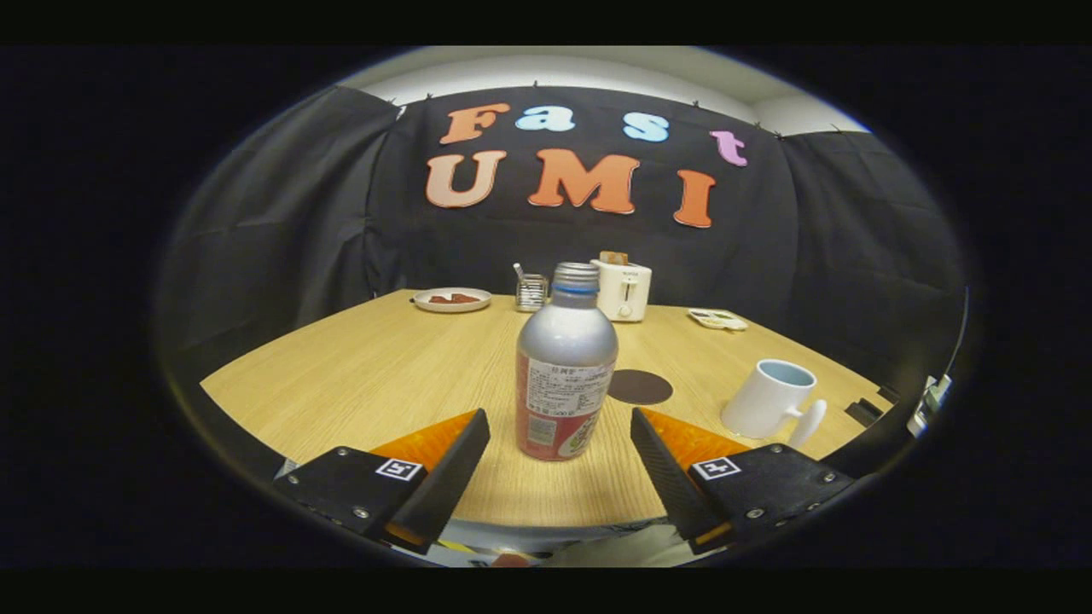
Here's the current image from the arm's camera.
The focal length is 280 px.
Between the claim that the white cup is further left than the bottle at <565, 367> and the claim that the bottle at <565, 367> is further left than the white cup, which is correct, the second claim or the first claim?
[A] the second claim
[B] the first claim
[A] the second claim
Starting at the middle of the photo, does the path to the white cup head towards or away from the right border?
[A] away from
[B] towards
[B] towards
Adding atmospheric haze in post, where far objects fade toward gray, which of the white toaster or the white cup would fade more toward gray?
[A] the white cup
[B] the white toaster
[B] the white toaster
